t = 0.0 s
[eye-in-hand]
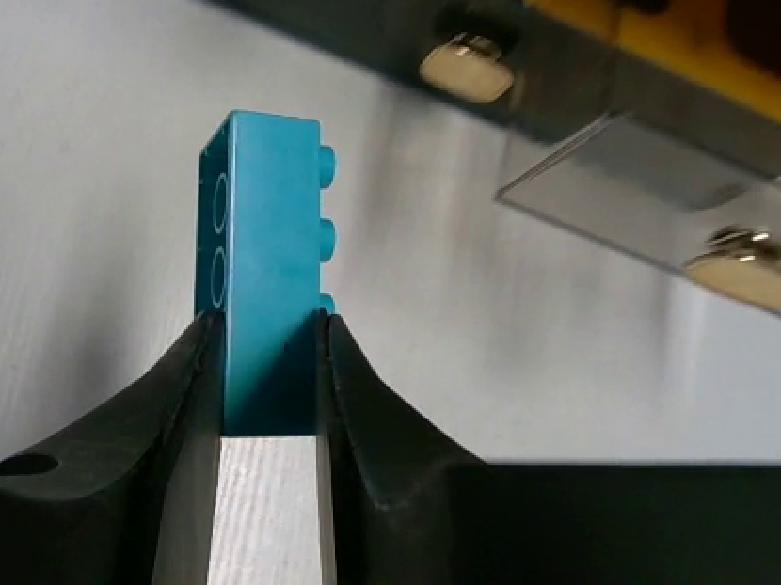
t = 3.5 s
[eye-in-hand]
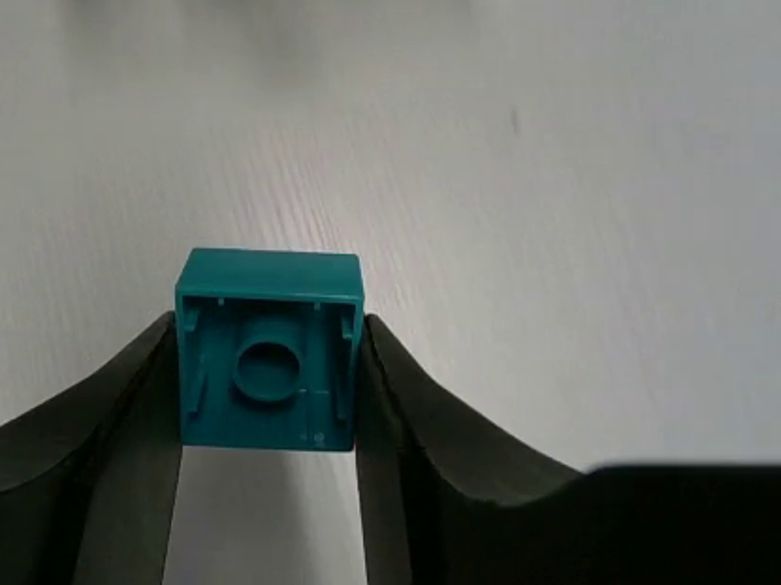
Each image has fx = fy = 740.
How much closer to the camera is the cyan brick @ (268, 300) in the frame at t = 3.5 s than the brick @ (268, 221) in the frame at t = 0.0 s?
2.3 cm.
